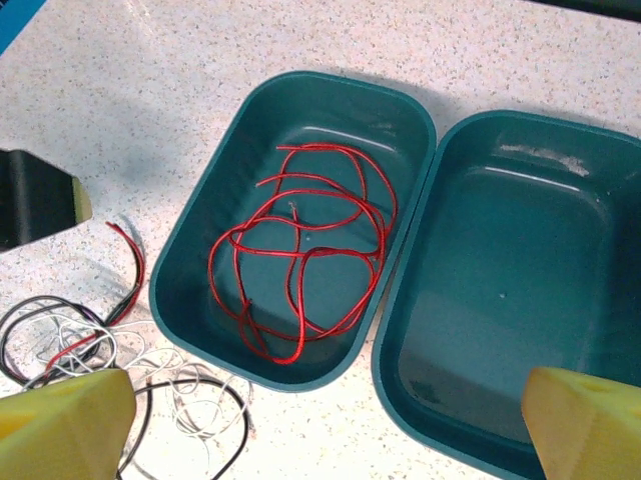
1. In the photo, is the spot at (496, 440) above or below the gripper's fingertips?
Below.
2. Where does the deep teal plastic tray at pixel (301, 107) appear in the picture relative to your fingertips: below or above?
Above.
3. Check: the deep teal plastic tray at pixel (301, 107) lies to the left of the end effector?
Yes
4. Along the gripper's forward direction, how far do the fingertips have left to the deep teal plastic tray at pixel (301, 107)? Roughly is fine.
Roughly 31 centimetres.
